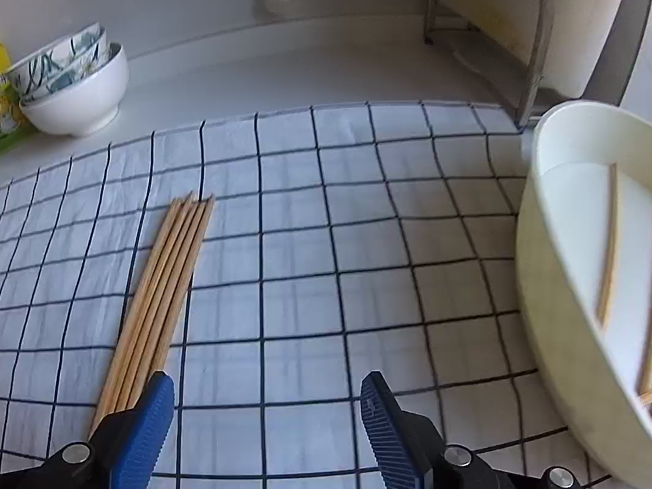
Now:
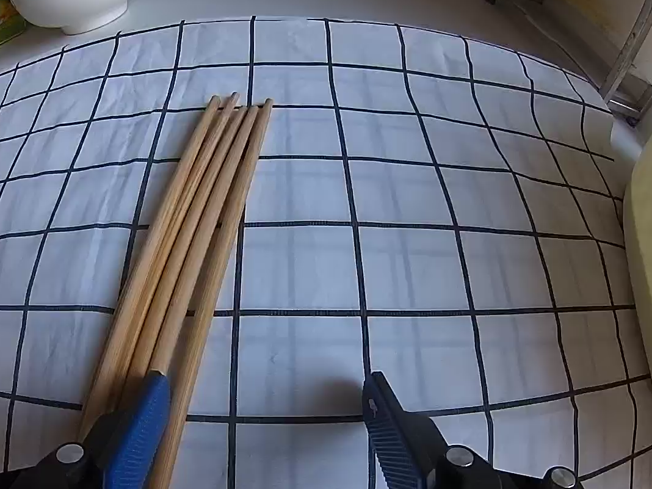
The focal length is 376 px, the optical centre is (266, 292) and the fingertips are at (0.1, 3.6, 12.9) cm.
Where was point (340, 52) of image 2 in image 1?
[266, 143]
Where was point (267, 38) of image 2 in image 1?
[212, 141]
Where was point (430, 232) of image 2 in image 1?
[316, 279]
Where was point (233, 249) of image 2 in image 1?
[183, 305]
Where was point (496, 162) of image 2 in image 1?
[384, 212]
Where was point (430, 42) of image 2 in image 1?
[338, 118]
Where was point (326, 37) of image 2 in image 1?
[254, 133]
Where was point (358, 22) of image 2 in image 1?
[279, 114]
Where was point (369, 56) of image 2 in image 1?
[288, 142]
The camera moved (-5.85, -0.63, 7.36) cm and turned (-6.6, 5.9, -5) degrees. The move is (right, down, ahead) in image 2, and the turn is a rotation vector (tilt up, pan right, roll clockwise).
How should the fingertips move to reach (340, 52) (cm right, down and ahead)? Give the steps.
Same point in image 1: (266, 143)
Lens distortion: too large to triangulate
Depth by eye ≈ 18.1 cm
Right of the camera ≈ 4.3 cm
Down from the camera ≈ -13.8 cm
From the fingertips = (right, down, depth) − fingertips = (4.3, -13.8, 18.1) − (0.1, 3.6, 12.9) = (4.2, -17.4, 5.2) cm
If I closed now, would that point be between the fingertips? no
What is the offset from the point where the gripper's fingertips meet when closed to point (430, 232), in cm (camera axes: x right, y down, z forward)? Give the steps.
Same point in image 1: (316, 279)
Lens distortion: too large to triangulate
Depth by eye ≈ 14.1 cm
Right of the camera ≈ 6.7 cm
Down from the camera ≈ -2.4 cm
From the fingertips = (right, down, depth) − fingertips = (6.7, -2.4, 14.1) − (0.1, 3.6, 12.9) = (6.6, -6.0, 1.2) cm
If I closed now, would that point be between the fingertips? no
